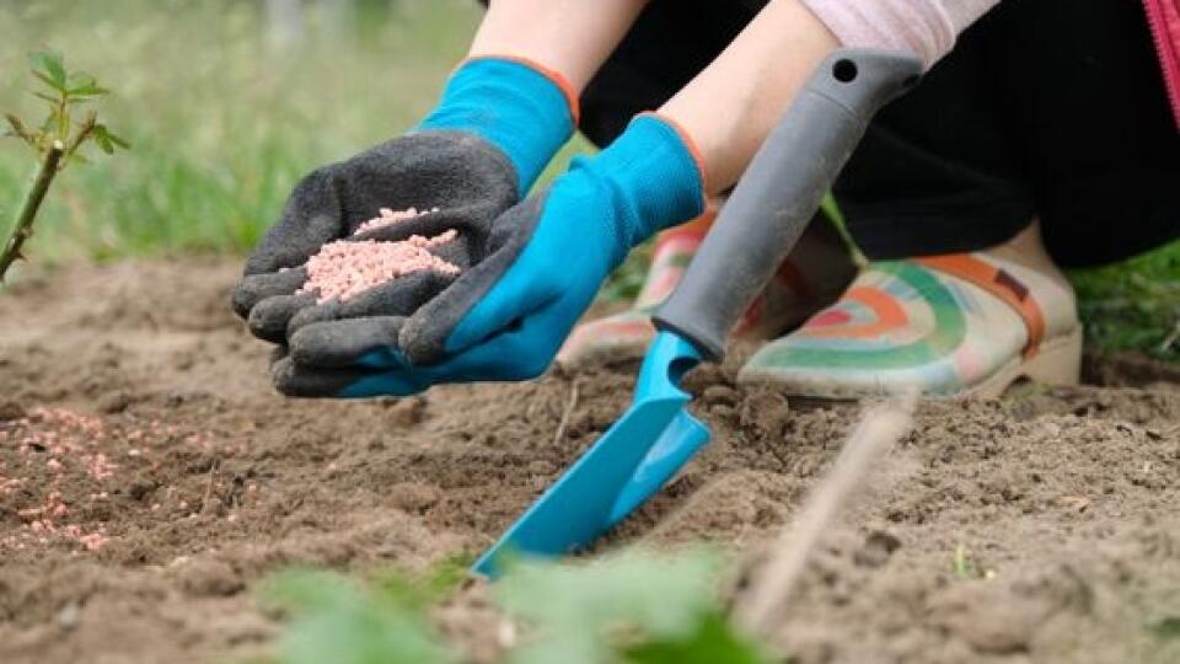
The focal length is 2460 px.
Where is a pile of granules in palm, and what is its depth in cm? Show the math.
Location: (373, 260)
Edges: (299, 289), (457, 234)
Size in pixels = √((457 − 299)² + (289 − 234)²) = 167 px
Actual size ≈ 7.8 cm
Depth = focal length × actual size ÷ size in pixels = 2460 × 7.8 ÷ 167 = 114.9 cm
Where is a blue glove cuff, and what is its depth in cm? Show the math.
Location: (508, 112)
Edges: (446, 86), (569, 135)
Size in pixels = √((569 − 446)² + (135 − 86)²) = 132 px
Actual size ≈ 6.6 cm
Depth = focal length × actual size ÷ size in pixels = 2460 × 6.6 ÷ 132 = 123.0 cm
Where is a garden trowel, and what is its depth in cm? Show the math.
Location: (713, 304)
Edges: (495, 573), (875, 53)
Size in pixels = √((875 − 495)² + (573 − 53)²) = 644 px
Actual size ≈ 28.0 cm
Depth = focal length × actual size ÷ size in pixels = 2460 × 28.0 ÷ 644 = 107.0 cm
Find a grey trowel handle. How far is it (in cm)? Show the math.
Location: (783, 192)
Edges: (682, 335), (881, 52)
Size in pixels = √((881 − 682)² + (335 − 52)²) = 346 px
Actual size ≈ 15.2 cm
Depth = focal length × actual size ÷ size in pixels = 2460 × 15.2 ÷ 346 = 108.1 cm
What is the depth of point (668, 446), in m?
1.061
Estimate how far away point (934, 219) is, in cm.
136.3
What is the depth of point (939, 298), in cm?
132.7
